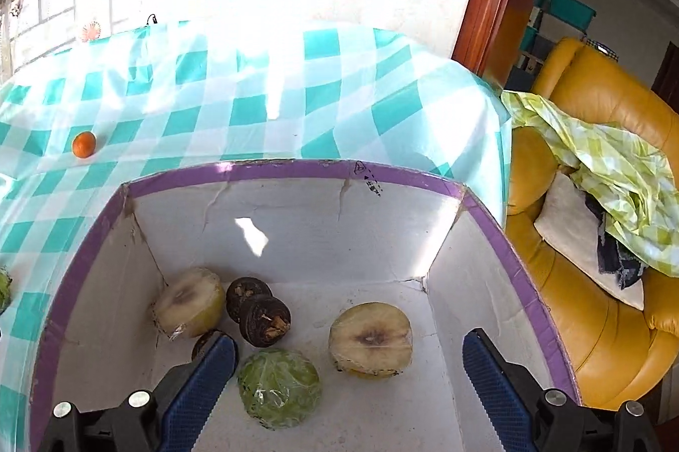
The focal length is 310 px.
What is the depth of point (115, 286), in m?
0.15
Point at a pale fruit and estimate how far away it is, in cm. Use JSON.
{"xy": [372, 336], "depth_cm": 21.3}
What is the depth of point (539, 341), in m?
0.14
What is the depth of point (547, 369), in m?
0.13
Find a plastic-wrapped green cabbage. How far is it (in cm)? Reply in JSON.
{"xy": [277, 382], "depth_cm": 17.9}
